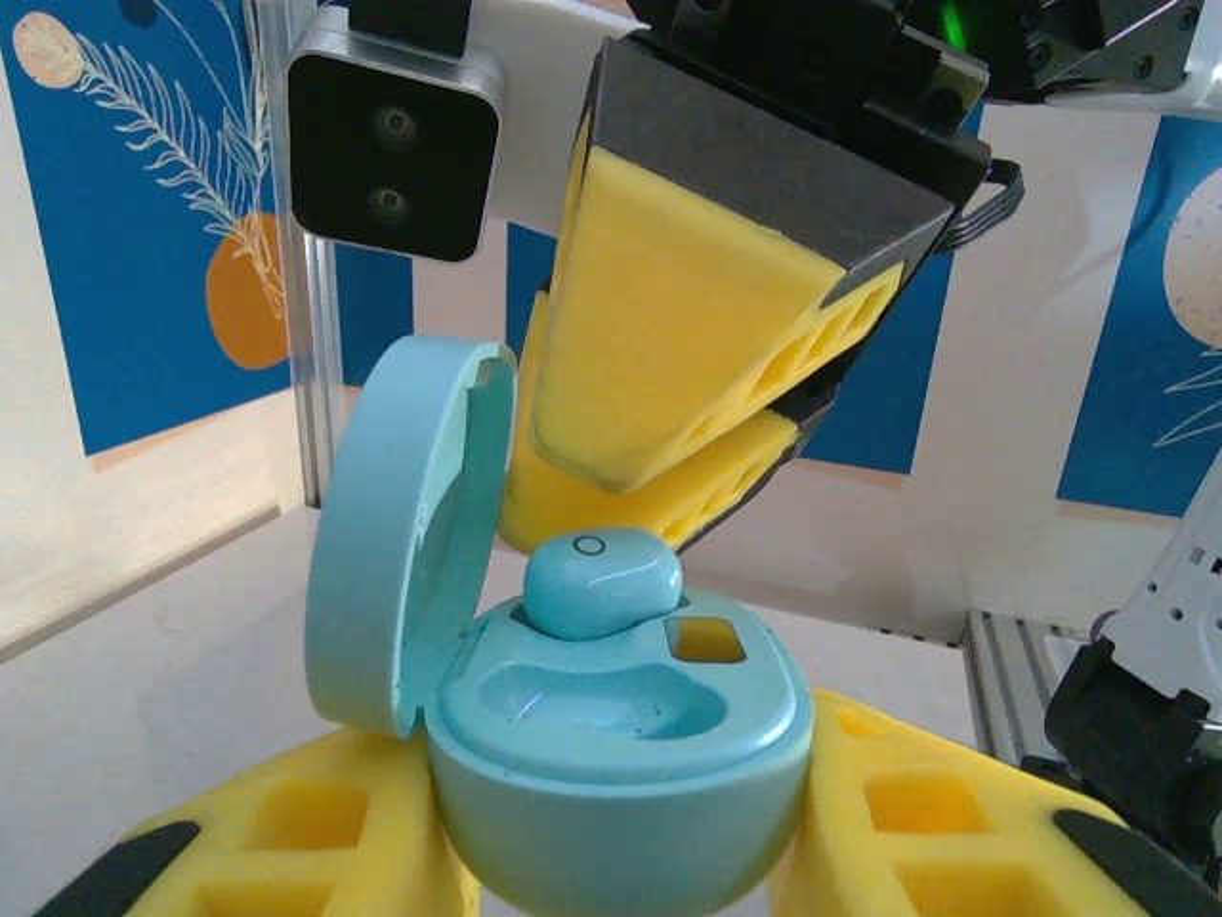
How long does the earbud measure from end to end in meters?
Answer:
About 0.020m, I think.
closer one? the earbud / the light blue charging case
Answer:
The light blue charging case sits closer.
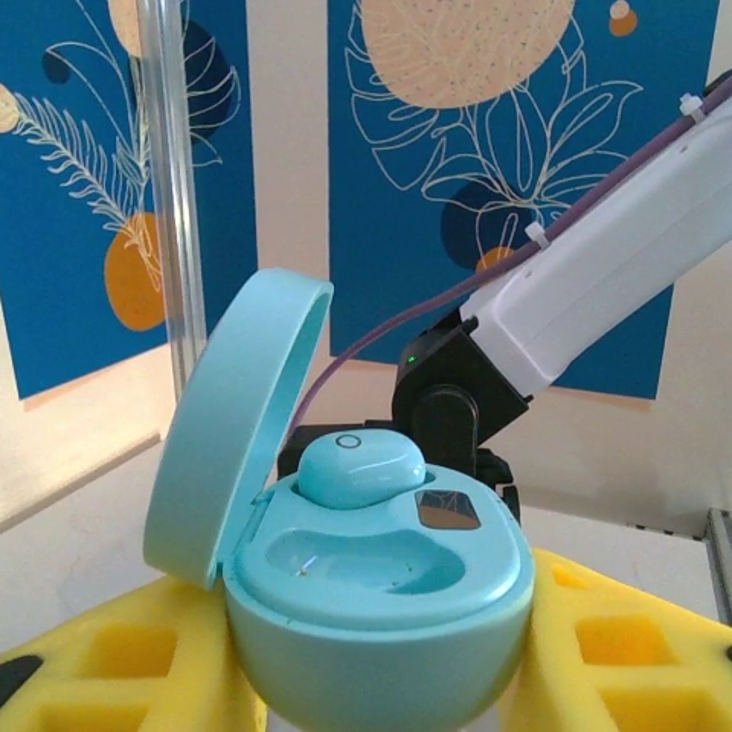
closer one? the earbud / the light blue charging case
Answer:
The light blue charging case sits closer.
